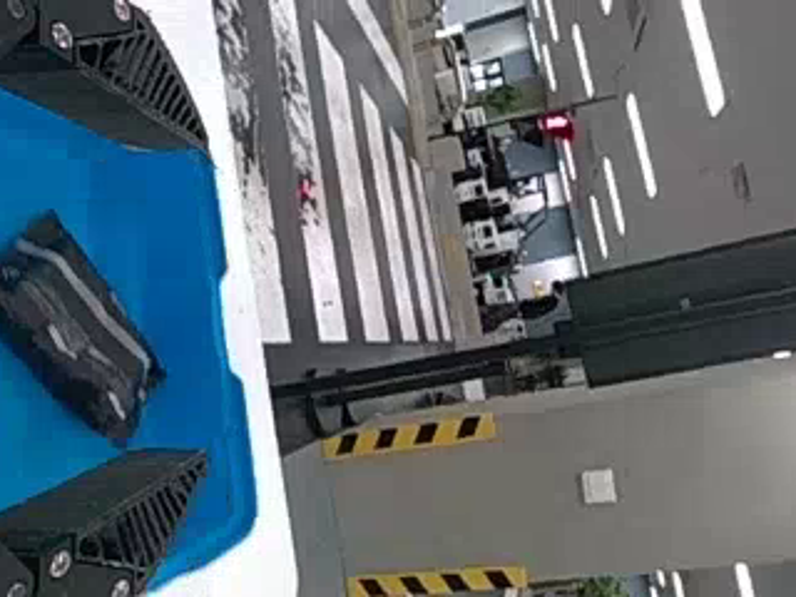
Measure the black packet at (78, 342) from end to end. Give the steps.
Physical span ≈ 13.6 cm
Endpoints: (9, 250), (139, 423)
Span in the image = sqrt((139 - 9)^2 + (423 - 250)^2) = 216 px
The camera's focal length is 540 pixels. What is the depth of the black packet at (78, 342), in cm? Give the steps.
Depth = focal length * physical span / span in the image = 540 * 13.6 / 216 = 34.0 cm
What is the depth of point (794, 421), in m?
2.041
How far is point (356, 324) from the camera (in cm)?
332.4
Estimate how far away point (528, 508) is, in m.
2.257
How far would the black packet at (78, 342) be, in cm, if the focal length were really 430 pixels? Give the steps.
Depth = focal length * physical span / span in the image = 430 * 13.6 / 216 = 27.1 cm
